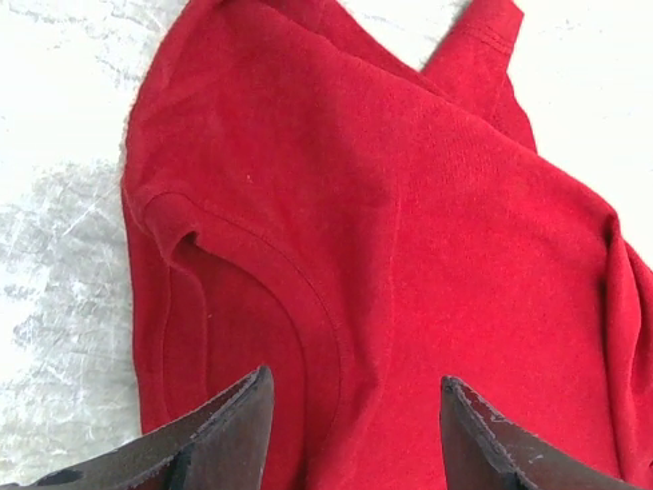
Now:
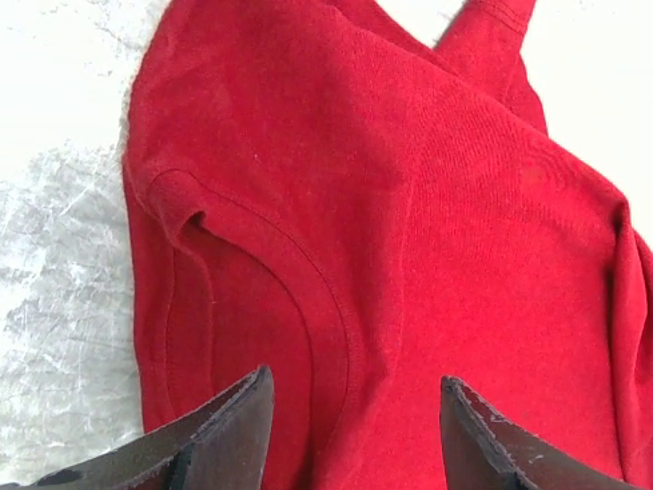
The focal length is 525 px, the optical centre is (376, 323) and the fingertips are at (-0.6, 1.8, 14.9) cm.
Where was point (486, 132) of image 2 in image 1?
[474, 150]
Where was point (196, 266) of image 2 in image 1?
[191, 282]
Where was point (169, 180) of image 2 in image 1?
[164, 202]
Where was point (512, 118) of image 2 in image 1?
[498, 136]
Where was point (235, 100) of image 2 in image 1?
[228, 126]
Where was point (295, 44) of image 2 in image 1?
[285, 72]
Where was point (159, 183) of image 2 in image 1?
[154, 205]
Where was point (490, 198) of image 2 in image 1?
[479, 213]
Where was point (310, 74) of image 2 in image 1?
[300, 99]
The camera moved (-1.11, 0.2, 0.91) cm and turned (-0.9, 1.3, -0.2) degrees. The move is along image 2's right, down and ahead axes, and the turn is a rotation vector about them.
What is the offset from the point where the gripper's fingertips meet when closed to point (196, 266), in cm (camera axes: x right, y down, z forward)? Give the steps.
Match in image 1: (191, 282)
Lens distortion: small
Corrected for the turn = (191, 282) rotated by (0.9, -1.3, 0.2) degrees = (177, 273)
Disparity in x = 177 − 196 = -19 px
Pixels from centre = 177 − 376 = -199 px
Depth = (focal length × move right − pixels from centre × move ahead) ÷ disparity = (525 × (-1.11) − (-199) × 0.91) ÷ (-19) = (-582.75 − (-181.09)) ÷ (-19) = -401.66 ÷ (-19) = 21.1 cm
Right of the camera = (x − centre x) × depth ÷ focal length = (196 − 376) × 21.1 ÷ 525 = -7.2 cm
Down from the camera = (y − centre y) × depth ÷ focal length = (266 − 323) × 21.1 ÷ 525 = -2.3 cm
From the fingertips = (right, down, depth) − fingertips = (-7.2, -2.3, 21.1) − (-0.6, 1.8, 14.9) = (-6.6, -4.1, 6.2) cm
Would closing now pinch that exact spot? no
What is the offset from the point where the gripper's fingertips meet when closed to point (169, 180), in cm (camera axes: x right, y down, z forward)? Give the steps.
Match in image 1: (164, 202)
Lens distortion: small
Corrected for the turn = (164, 202) rotated by (0.9, -1.3, 0.2) degrees = (150, 191)
Disparity in x = 150 − 169 = -19 px
Pixels from centre = 150 − 376 = -226 px
Depth = (focal length × move right − pixels from centre × move ahead) ÷ disparity = (525 × (-1.11) − (-226) × 0.91) ÷ (-19) = (-582.75 − (-205.66)) ÷ (-19) = -377.09 ÷ (-19) = 19.8 cm
Right of the camera = (x − centre x) × depth ÷ focal length = (169 − 376) × 19.8 ÷ 525 = -7.8 cm
Down from the camera = (y − centre y) × depth ÷ focal length = (180 − 323) × 19.8 ÷ 525 = -5.4 cm
From the fingertips = (right, down, depth) − fingertips = (-7.8, -5.4, 19.8) − (-0.6, 1.8, 14.9) = (-7.2, -7.2, 4.9) cm
Would closing now pinch that exact spot? no
